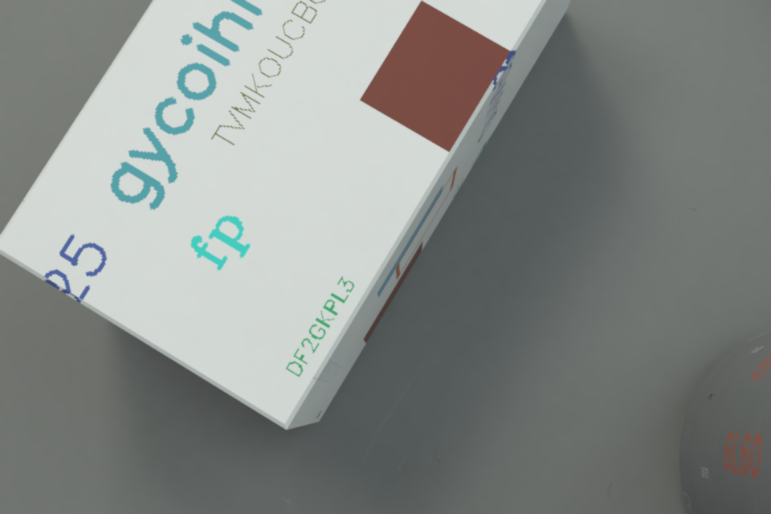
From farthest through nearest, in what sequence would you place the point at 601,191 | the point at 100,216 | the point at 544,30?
the point at 601,191, the point at 544,30, the point at 100,216

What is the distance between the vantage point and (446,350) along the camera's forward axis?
0.290m

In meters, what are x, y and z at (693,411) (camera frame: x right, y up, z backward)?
(0.078, -0.039, -0.275)

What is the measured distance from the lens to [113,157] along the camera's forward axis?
215 mm

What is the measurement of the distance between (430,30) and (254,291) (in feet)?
0.205

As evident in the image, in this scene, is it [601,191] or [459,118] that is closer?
[459,118]

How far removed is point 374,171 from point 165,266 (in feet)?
0.147

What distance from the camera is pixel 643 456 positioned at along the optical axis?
0.936ft

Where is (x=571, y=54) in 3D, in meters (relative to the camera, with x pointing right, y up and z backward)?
(0.051, 0.056, -0.300)

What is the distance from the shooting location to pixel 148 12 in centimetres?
21.8

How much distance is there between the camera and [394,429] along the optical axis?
287 mm

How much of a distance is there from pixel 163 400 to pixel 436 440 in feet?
0.241

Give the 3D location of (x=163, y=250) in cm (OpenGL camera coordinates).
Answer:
(-4.3, 0.1, -21.2)

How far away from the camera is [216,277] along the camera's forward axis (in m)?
0.211

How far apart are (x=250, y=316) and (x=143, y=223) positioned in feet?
0.092

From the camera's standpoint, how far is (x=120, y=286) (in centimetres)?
21.1

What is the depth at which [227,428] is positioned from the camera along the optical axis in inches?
11.34

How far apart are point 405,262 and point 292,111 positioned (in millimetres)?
56

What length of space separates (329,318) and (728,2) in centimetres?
16.2

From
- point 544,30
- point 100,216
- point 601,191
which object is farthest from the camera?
point 601,191

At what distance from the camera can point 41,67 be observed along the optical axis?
0.302m
